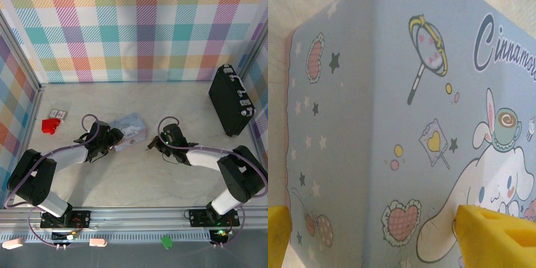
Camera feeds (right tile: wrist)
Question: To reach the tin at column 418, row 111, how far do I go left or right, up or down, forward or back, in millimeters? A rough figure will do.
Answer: 14 millimeters to the right / 48 millimeters up / 2 millimeters back.

